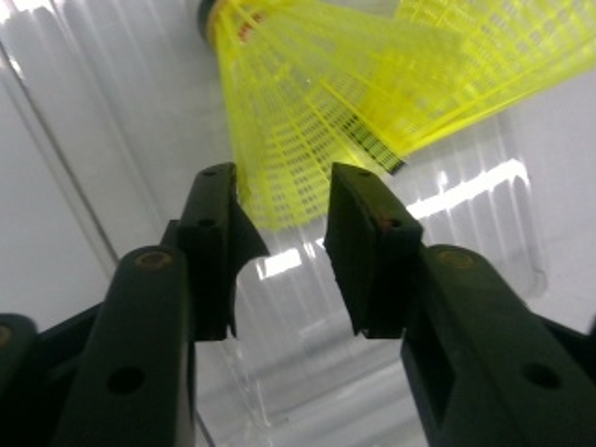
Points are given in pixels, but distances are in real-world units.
how far between the spot at <58, 157> and the spot at <54, 205>
Tell me briefly. -> Approximately 1.8cm.
Can you tell me whether the spot at <54, 205> or the spot at <300, 352> is closer to the camera? Tell me briefly. -> Closer: the spot at <54, 205>
Would you say the spot at <474, 149> sits under 12cm away from the camera? (yes/no) -> No
